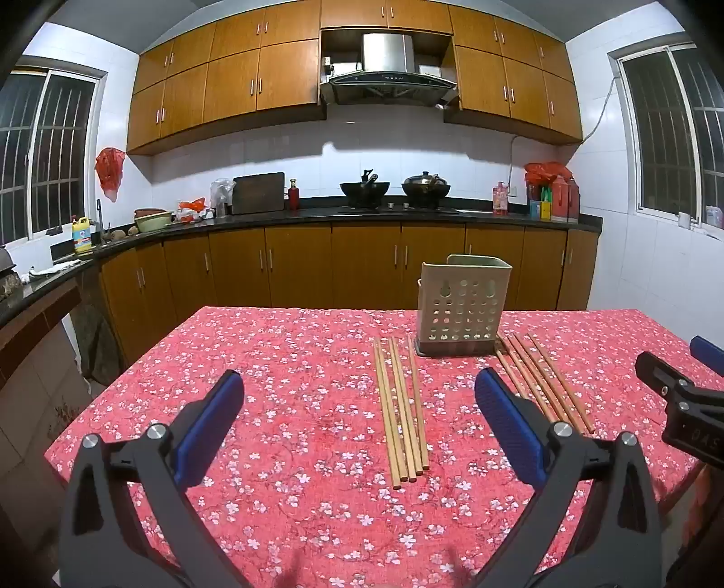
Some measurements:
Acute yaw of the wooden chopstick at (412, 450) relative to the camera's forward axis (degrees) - 0°
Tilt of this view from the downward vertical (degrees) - 70°
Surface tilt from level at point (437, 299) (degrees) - 88°
